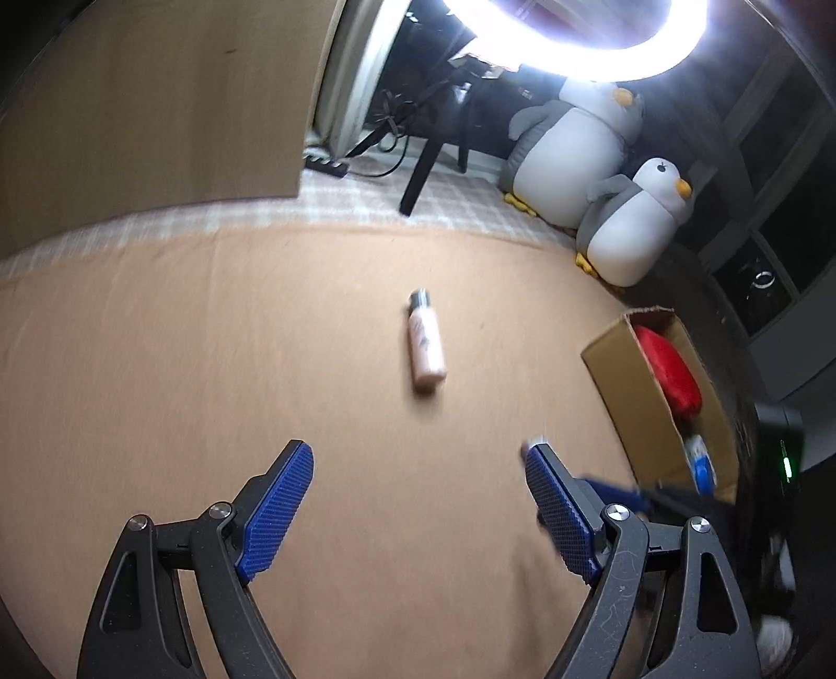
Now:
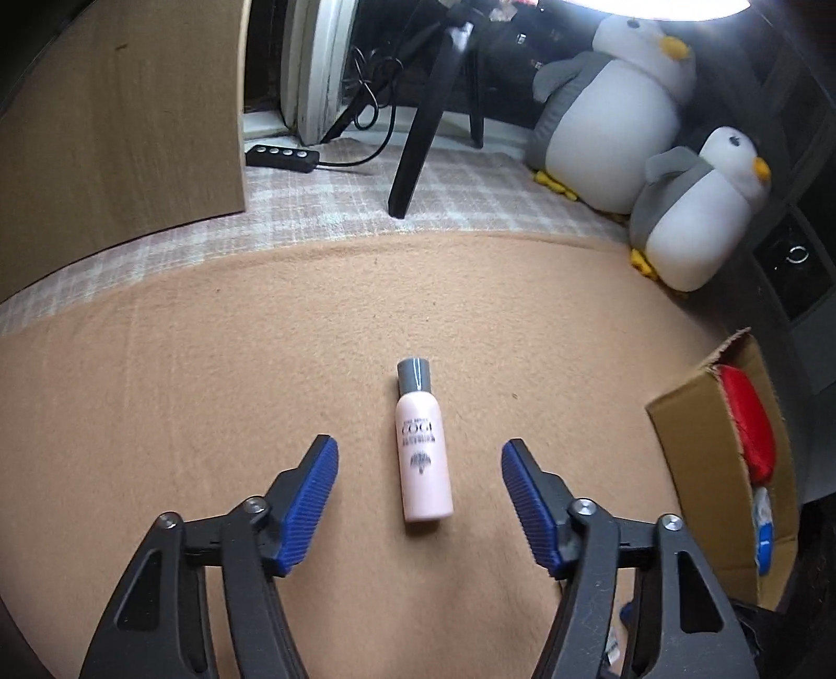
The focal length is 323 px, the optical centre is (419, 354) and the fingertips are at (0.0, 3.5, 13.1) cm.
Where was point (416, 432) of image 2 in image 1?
[423, 328]
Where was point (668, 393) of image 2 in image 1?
[595, 340]
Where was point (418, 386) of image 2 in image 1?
[424, 304]
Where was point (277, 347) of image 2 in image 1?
[328, 281]
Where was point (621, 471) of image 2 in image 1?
[560, 386]
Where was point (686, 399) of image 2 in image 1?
[608, 342]
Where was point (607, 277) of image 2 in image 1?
[554, 269]
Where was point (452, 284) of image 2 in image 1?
[442, 259]
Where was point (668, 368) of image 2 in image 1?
[597, 328]
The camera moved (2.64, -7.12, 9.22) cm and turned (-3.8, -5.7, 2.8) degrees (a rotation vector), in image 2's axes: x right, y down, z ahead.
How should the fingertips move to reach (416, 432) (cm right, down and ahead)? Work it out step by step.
Same point in image 1: (423, 328)
Lens distortion: small
With the camera's turn undone = (423, 328) rotated by (3.8, 5.7, -2.8) degrees = (454, 305)
Disparity in y = 305 - 432 = -127 px
Pixels from centre = 305 - 354 = -49 px
Depth = (focal length * move down - pixels from centre * move ahead) / disparity = (323 * (-7.12) - (-49) * 9.22) / (-127) = (-2299.76 - (-451.78)) / (-127) = -1847.98 / (-127) = 14.6 cm
Right of the camera = (x - centre x) * depth / focal length = (416 - 419) * 14.6 / 323 = -0.1 cm
Down from the camera = (y - centre y) * depth / focal length = (432 - 354) * 14.6 / 323 = 3.5 cm
From the fingertips = (right, down, depth) - fingertips = (-0.1, 3.5, 14.6) - (0.0, 3.5, 13.1) = (-0.1, 0.0, 1.5) cm
Between the fingers? maybe
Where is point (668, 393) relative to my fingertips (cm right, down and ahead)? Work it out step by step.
Same point in image 1: (595, 340)
Lens distortion: too large to triangulate
Estimated depth ~ 18.1 cm
Right of the camera ~ 18.0 cm
Down from the camera ~ 2.8 cm
From the fingertips = (right, down, depth) - fingertips = (18.0, 2.8, 18.1) - (0.0, 3.5, 13.1) = (18.0, -0.7, 5.0) cm
Between the fingers? no
